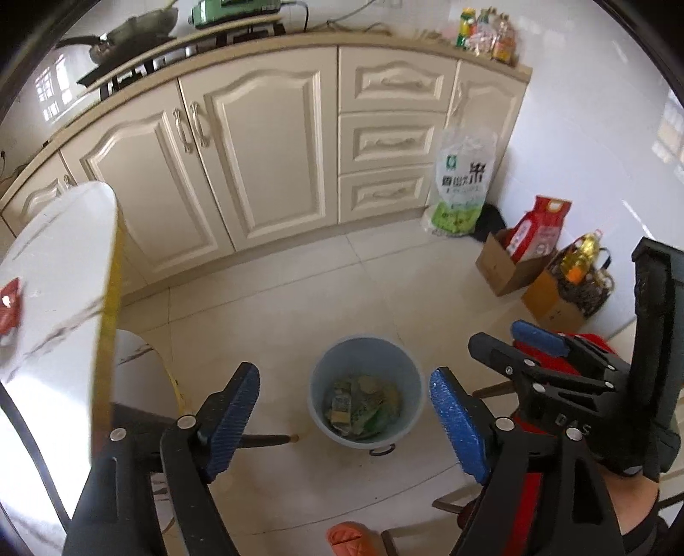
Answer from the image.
1. Which is the closer of the two, the spot at pixel 263,268 or the spot at pixel 147,122? Reply in plain English.
The spot at pixel 147,122, it seems.
2. Taking depth into account, what's the distance between the spot at pixel 365,245 and the spot at pixel 147,122 in cm? Reply in plain English.
Approximately 90.7 cm.
3. From this vantage point, how far off is the spot at pixel 220,492 in cm? Reply in plain English.
Somewhere near 60.6 cm.
